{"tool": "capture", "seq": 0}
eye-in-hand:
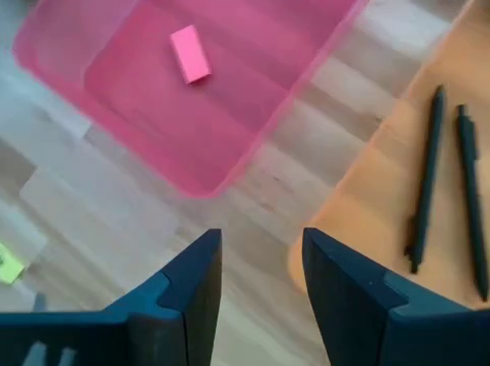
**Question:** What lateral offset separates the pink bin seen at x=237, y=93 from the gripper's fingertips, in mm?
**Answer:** 7 mm left

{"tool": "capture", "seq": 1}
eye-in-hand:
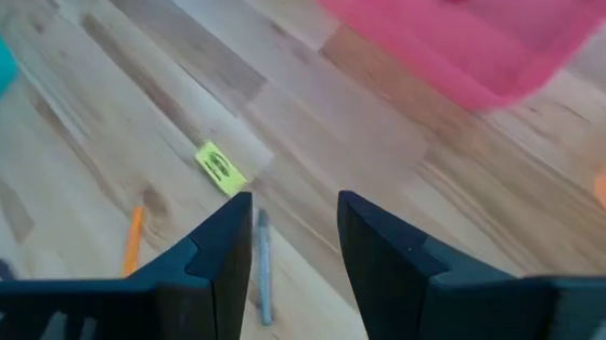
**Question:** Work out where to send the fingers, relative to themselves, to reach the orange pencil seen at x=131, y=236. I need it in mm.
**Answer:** 134 mm left, 137 mm down, 180 mm forward

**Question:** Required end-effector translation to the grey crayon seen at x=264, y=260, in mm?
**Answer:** 11 mm left, 129 mm down, 135 mm forward

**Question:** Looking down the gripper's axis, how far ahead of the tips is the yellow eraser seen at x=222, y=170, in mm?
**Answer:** 182 mm

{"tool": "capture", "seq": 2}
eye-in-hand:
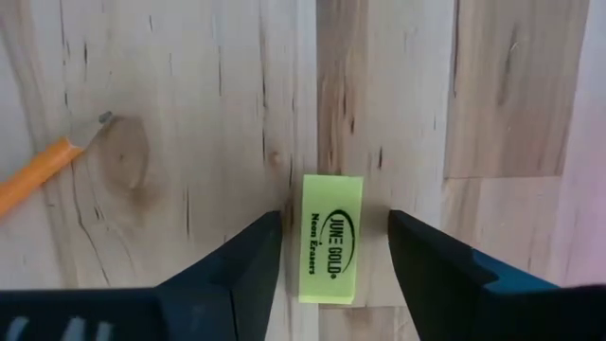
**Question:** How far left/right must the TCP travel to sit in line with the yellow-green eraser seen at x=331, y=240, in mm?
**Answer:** 3 mm left

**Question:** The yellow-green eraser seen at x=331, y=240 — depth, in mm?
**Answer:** 97 mm

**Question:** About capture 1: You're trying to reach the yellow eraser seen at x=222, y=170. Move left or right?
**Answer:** left

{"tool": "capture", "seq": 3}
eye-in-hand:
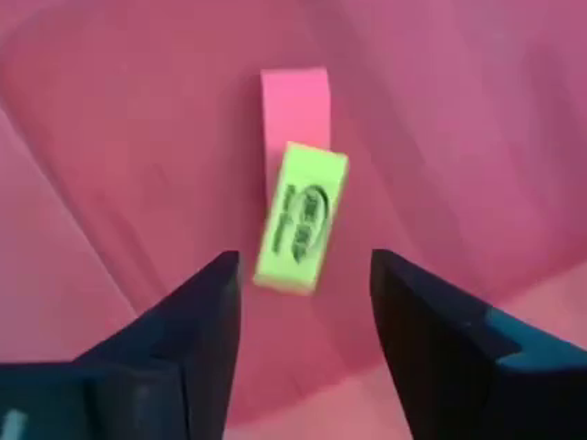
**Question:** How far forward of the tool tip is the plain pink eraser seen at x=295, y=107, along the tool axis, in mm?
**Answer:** 51 mm

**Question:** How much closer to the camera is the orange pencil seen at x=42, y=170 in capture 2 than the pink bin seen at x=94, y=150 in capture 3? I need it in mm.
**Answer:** 60 mm

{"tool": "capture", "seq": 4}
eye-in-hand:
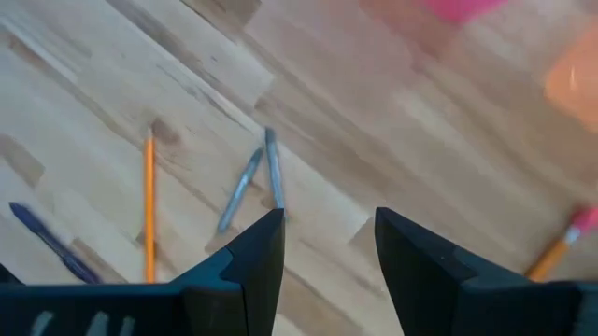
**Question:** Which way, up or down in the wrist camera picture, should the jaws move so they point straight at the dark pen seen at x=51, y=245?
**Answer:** down

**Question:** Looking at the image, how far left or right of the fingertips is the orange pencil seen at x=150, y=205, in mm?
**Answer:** 164 mm left

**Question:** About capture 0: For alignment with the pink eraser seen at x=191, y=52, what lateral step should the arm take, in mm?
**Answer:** 46 mm left

